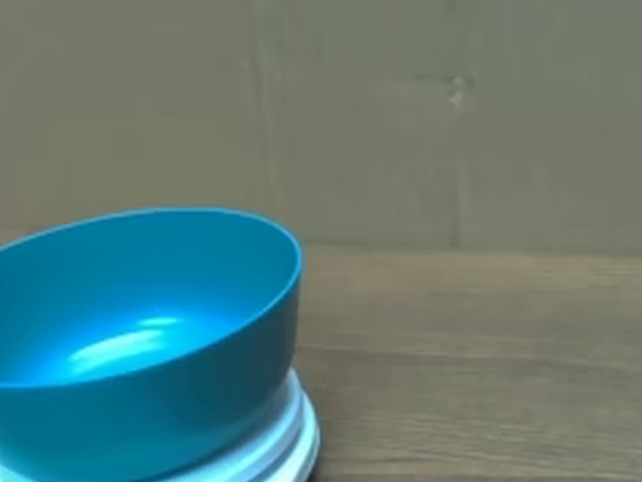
In the actual world, the point at (480,158) is how far from the point at (323,152)?

About 11.8 cm

Distance of the point at (567,377) from the lens?

About 46.6 cm

Is the separation between the point at (107,299) and the camera under 20 cm? Reply YES or NO.

NO

Please give distance of the point at (107,299) from the point at (567,377).

About 24.8 cm

How far does the point at (480,158) lie from the point of view of this shot?

About 61.5 cm

Any idea how far the point at (47,125) is from the point at (318,353)?

About 34.6 cm

Which has the lower depth value, the point at (47,125) or the point at (318,353)?

The point at (318,353)

